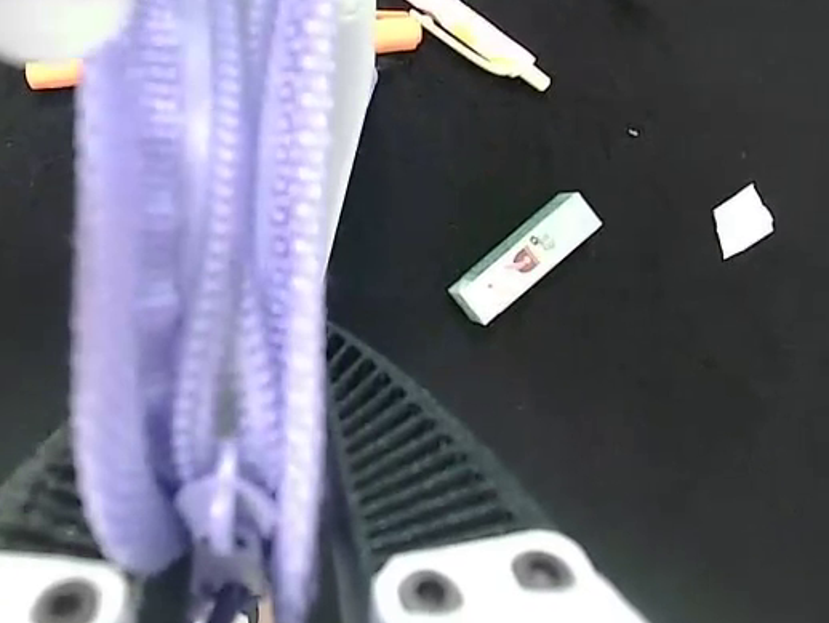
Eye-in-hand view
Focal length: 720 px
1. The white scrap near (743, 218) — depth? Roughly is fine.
About 12 in from the camera.
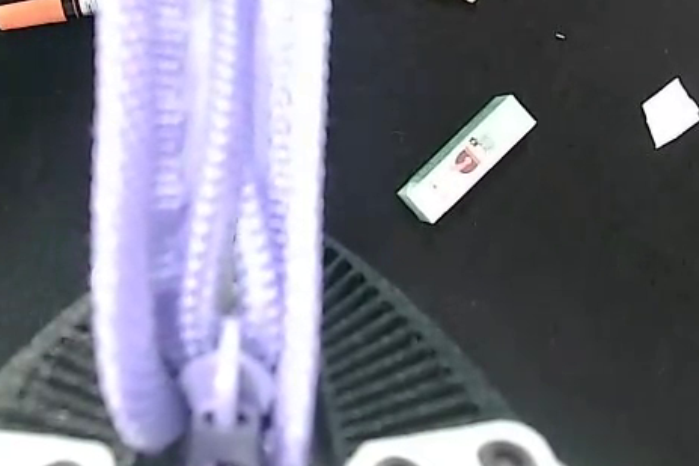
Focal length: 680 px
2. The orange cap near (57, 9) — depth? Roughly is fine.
About 11 in from the camera.
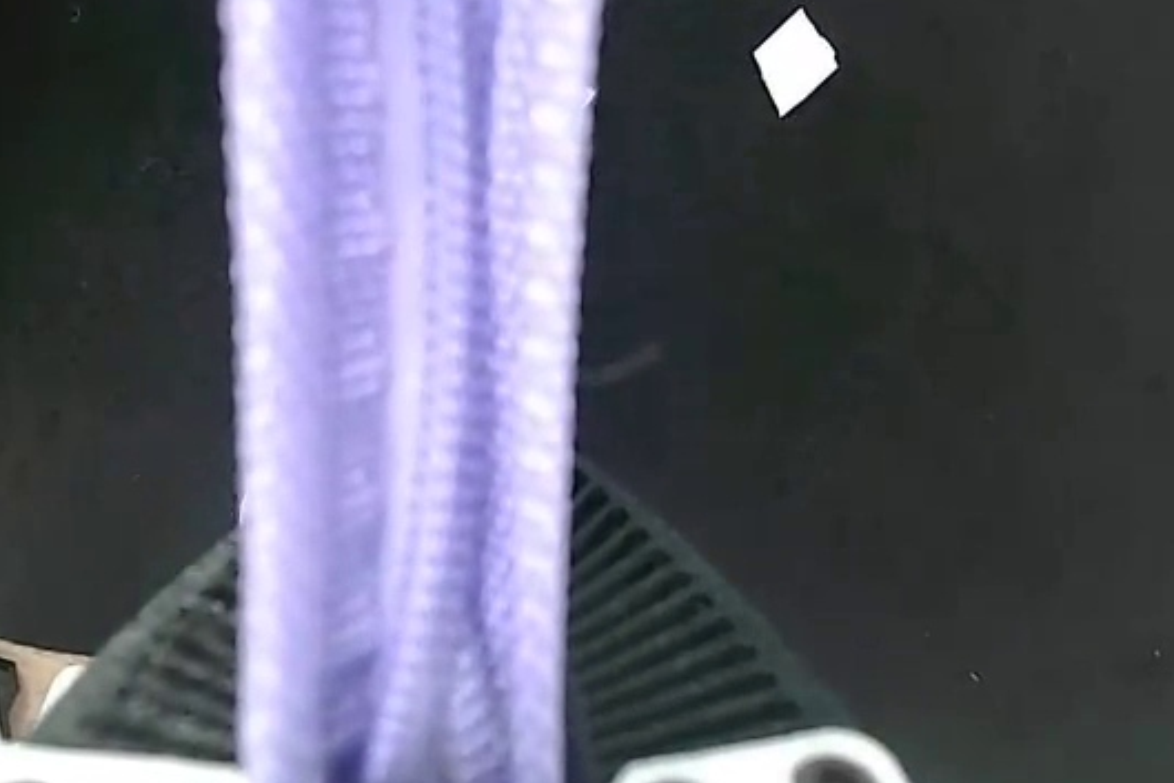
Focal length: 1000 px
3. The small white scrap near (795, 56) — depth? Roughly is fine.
About 12 in from the camera.
